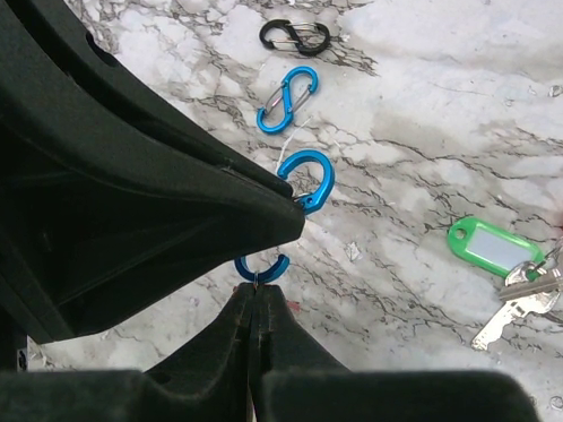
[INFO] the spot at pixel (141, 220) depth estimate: 11.4 cm.
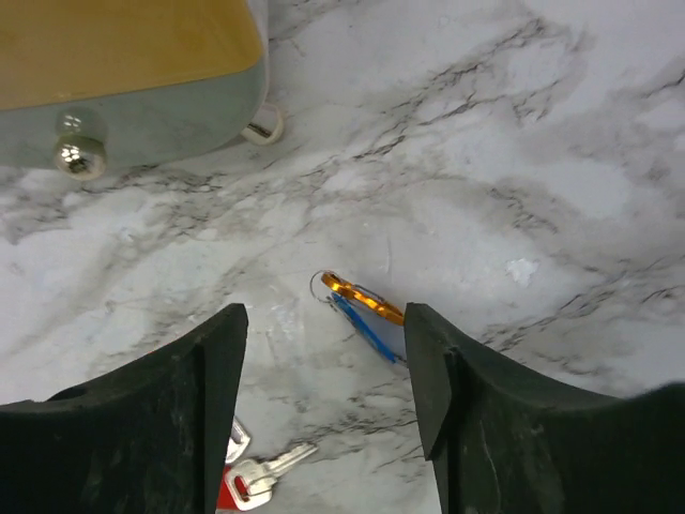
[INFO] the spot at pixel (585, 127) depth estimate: 21.7 cm.
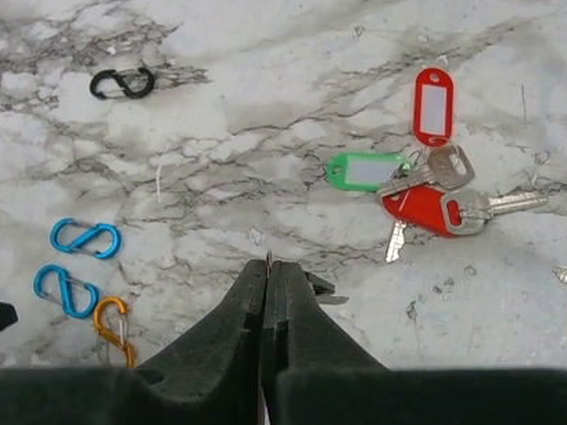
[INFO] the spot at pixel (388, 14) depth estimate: 33.9 cm.
